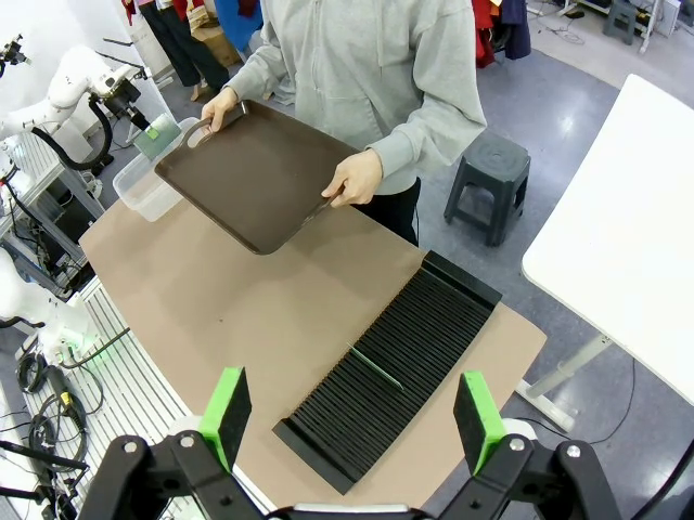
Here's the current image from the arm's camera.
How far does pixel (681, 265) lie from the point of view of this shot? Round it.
0.72 m
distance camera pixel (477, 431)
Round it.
0.11 m
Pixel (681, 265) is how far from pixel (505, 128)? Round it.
1.74 m
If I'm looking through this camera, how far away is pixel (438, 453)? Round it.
0.63 m
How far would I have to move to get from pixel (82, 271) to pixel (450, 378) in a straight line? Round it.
2.21 m
